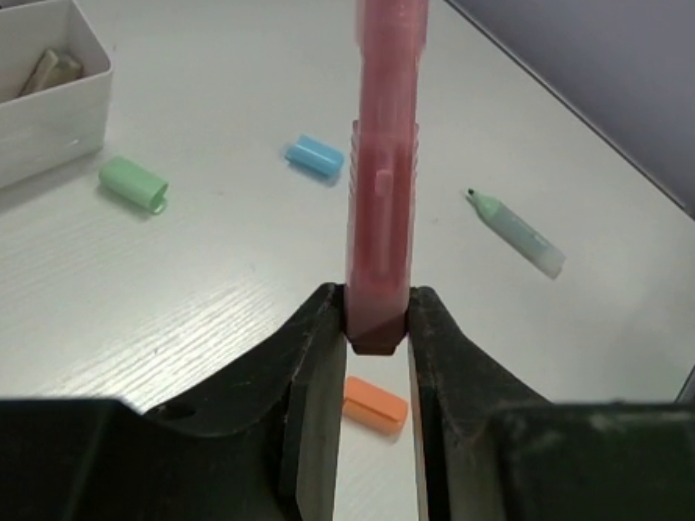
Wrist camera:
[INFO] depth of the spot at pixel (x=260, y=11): 59.1 centimeters.
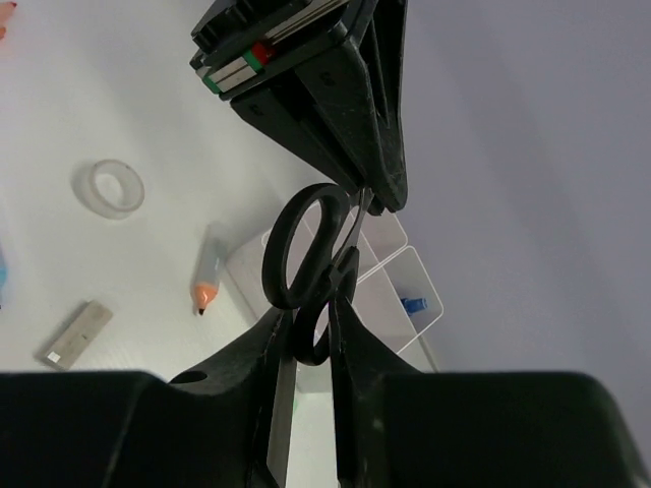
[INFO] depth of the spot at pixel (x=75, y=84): 37.5 centimeters.
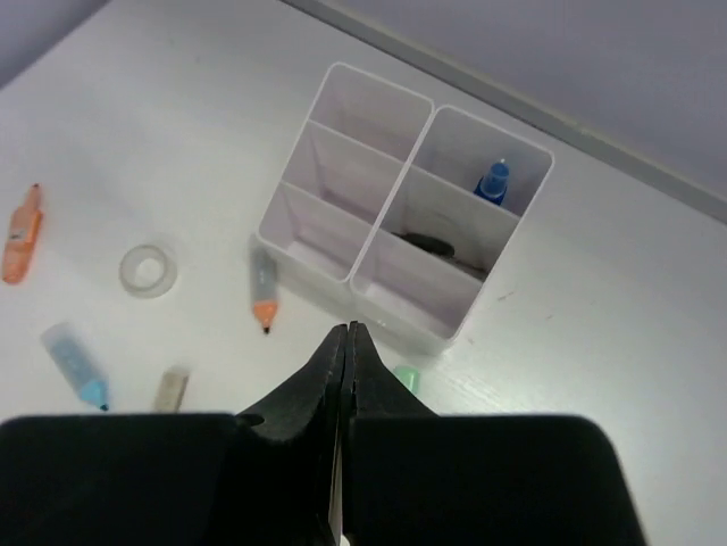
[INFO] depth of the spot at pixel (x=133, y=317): 43.6 centimeters.
